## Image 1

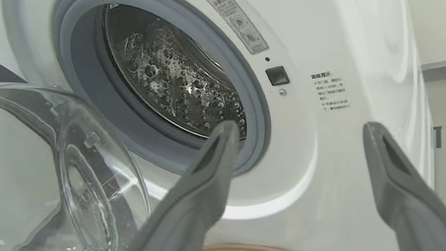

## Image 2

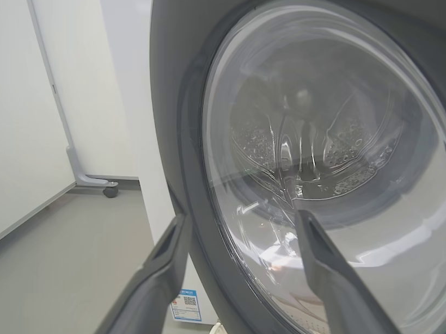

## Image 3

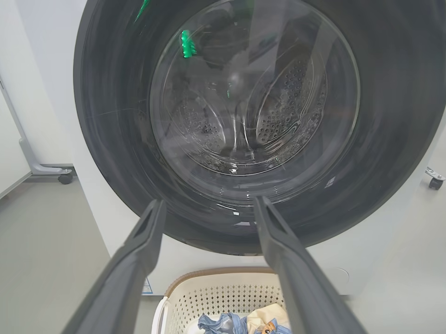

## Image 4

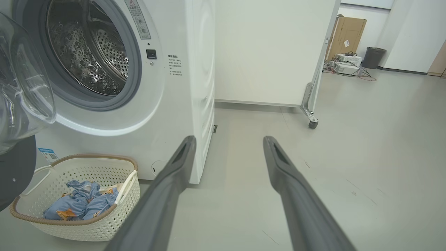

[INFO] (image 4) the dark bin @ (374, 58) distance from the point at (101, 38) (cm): 320
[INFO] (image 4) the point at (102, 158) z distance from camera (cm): 55
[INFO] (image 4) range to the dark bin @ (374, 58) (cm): 236
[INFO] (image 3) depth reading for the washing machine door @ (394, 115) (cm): 30
